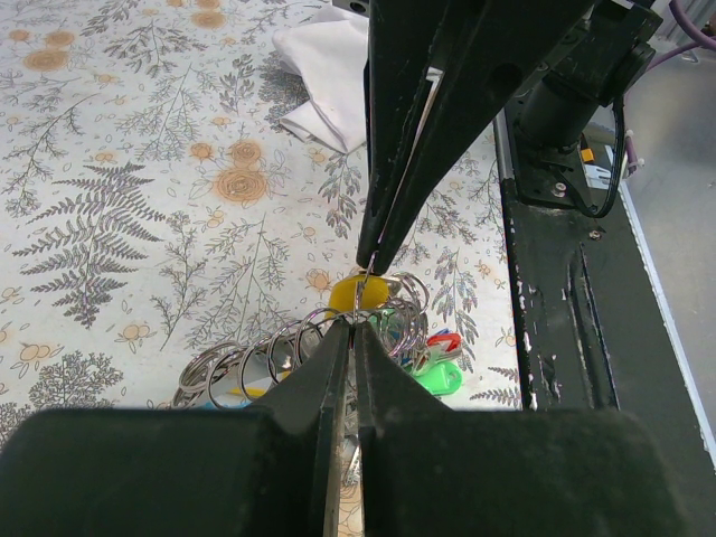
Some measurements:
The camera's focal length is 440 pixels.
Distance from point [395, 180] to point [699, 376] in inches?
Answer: 12.8
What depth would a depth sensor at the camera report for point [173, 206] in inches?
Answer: 13.8
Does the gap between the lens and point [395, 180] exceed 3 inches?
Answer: Yes
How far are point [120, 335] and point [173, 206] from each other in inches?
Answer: 4.6
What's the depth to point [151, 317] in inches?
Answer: 11.6
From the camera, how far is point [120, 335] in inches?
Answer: 11.2
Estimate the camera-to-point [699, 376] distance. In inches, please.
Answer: 12.6
